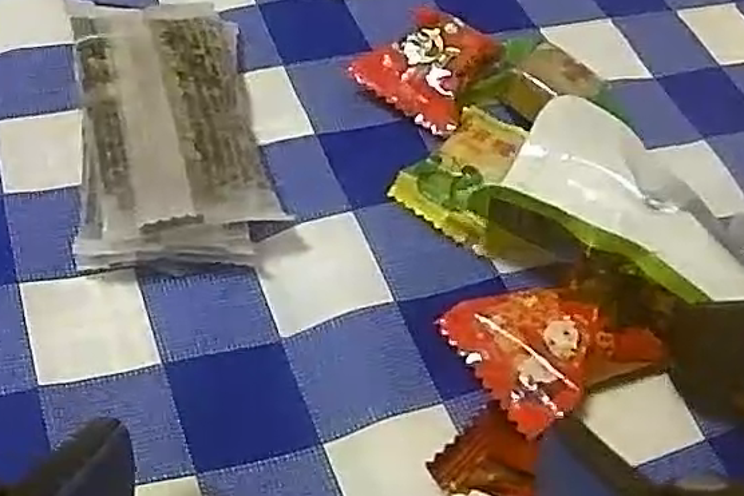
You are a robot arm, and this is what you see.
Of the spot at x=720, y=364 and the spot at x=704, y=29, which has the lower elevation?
spot at x=704, y=29
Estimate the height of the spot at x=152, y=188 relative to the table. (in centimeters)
1.6
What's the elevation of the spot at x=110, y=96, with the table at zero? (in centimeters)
1.8
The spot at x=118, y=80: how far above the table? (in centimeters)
1.8
